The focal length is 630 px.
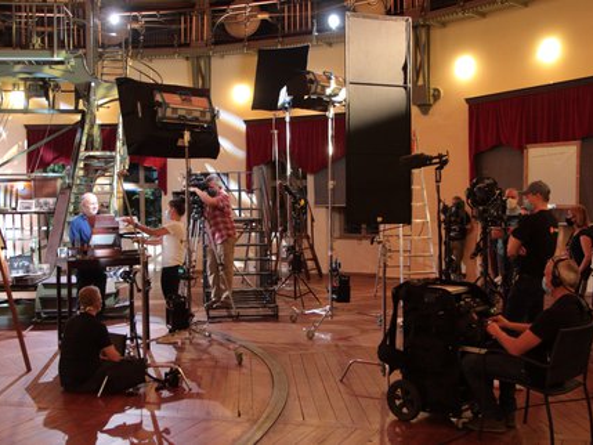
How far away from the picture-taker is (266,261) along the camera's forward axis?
8452 millimetres

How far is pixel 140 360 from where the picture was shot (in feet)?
15.4

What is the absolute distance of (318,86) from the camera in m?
6.77

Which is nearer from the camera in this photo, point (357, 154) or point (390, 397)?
point (390, 397)

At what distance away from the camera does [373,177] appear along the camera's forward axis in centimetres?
533

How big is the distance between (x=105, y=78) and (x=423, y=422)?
33.7 ft

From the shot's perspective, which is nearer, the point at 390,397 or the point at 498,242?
the point at 390,397

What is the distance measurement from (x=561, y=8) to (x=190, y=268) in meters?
7.45

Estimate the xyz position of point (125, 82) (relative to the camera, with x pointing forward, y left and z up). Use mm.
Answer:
(5476, 1502, 1229)

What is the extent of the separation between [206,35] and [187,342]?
889 cm

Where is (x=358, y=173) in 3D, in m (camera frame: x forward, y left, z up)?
(5.28, -0.52, 0.41)

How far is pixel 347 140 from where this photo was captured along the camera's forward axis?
17.2 ft

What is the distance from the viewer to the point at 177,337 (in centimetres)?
578

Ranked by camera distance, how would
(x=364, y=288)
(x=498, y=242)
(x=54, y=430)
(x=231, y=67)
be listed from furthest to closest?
(x=231, y=67) → (x=364, y=288) → (x=498, y=242) → (x=54, y=430)

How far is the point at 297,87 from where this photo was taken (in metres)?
6.77

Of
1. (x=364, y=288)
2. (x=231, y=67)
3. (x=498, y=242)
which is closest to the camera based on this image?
(x=498, y=242)

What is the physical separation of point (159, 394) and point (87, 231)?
274cm

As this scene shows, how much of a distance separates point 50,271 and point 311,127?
250 inches

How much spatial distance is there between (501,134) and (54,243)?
7.26 m

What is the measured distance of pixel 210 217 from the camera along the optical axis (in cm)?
740

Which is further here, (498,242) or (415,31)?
(415,31)

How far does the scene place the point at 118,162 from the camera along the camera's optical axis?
9.55m

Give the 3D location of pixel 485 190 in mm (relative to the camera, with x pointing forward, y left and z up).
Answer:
(5697, -1724, 296)
